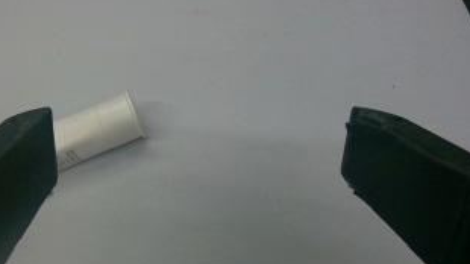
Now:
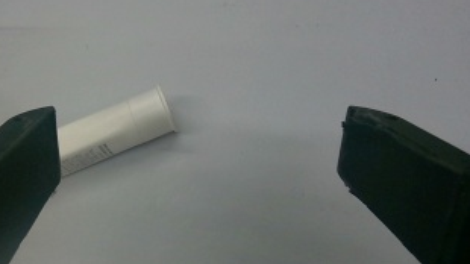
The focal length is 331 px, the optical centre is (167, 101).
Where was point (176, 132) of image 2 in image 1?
[145, 138]
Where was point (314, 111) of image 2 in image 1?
[281, 117]
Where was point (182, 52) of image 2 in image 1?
[154, 58]
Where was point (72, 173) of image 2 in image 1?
hidden
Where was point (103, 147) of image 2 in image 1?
[70, 154]
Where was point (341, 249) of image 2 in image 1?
[304, 253]
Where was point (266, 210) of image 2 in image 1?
[232, 215]
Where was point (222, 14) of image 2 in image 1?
[194, 20]
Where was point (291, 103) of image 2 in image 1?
[259, 109]
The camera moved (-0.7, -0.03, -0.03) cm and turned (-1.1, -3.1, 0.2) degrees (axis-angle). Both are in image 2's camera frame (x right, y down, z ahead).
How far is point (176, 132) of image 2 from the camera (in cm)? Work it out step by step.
Match in image 1: (145, 138)
Lens distortion: small
Without the rotation = (145, 138) rotated by (1.1, 3.1, -0.2) degrees = (163, 132)
Disparity in x = 163 - 176 = -13 px
Pixels from centre = 163 - 167 = -4 px
Depth = (focal length * move right - pixels from centre * move ahead) / disparity = (331 * (-0.7) - (-4) * (-0.03)) / (-13) = (-231.7 - 0.12) / (-13) = -231.82 / (-13) = 17.8 cm
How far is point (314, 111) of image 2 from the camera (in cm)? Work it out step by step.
Match in image 1: (281, 117)
Lens distortion: small
Without the rotation = (281, 117) rotated by (1.1, 3.1, -0.2) degrees = (301, 110)
Disparity in x = 301 - 314 = -13 px
Pixels from centre = 301 - 167 = 134 px
Depth = (focal length * move right - pixels from centre * move ahead) / disparity = (331 * (-0.7) - 134 * (-0.03)) / (-13) = (-231.7 - (-4.02)) / (-13) = -227.68 / (-13) = 17.5 cm
